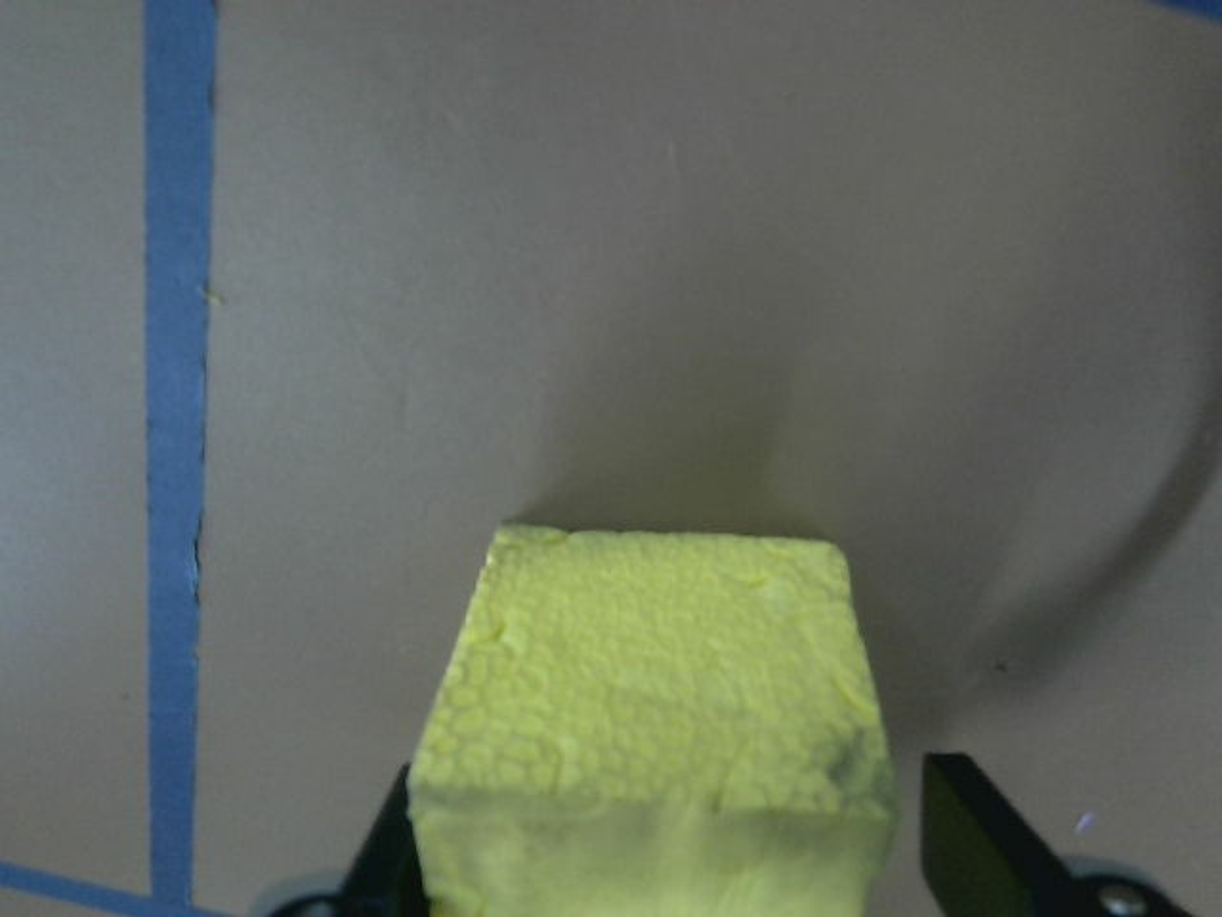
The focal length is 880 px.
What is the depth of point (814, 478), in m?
0.147
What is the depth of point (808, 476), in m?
0.147
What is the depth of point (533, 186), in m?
0.127
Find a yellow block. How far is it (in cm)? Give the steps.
Location: (659, 707)
Edges: (428, 721), (883, 721)
Span in pixels = 883 - 428 = 455 px
Actual span ≈ 5.9 cm
Distance = focal length * actual span / span in pixels = 880 * 5.9 / 455 = 11.4 cm
